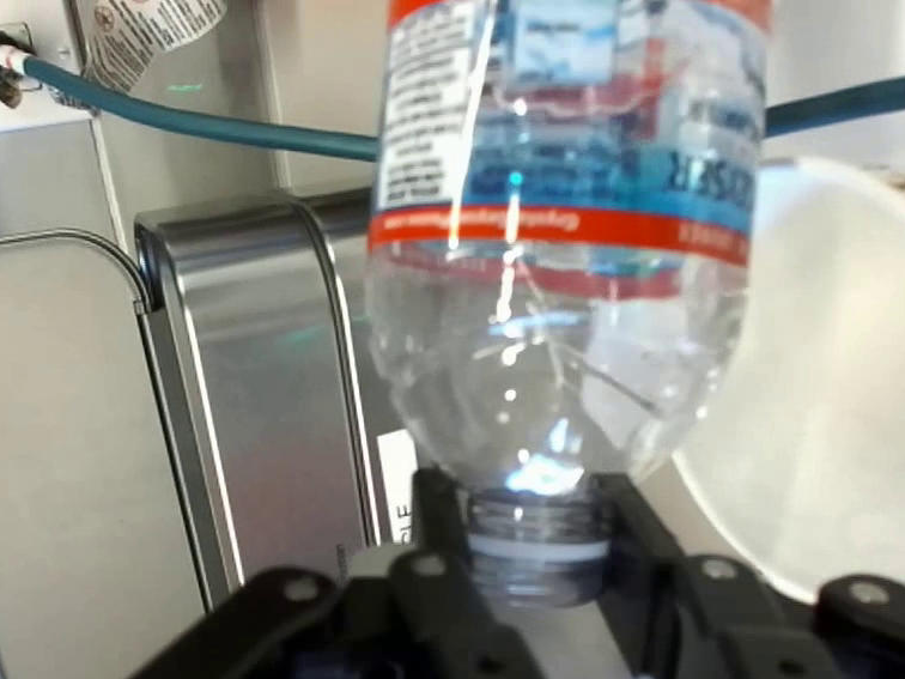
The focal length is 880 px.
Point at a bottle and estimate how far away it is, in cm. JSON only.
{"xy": [574, 121], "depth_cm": 13.4}
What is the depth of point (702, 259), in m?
0.139
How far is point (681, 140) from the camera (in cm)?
13.4
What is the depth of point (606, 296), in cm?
14.0
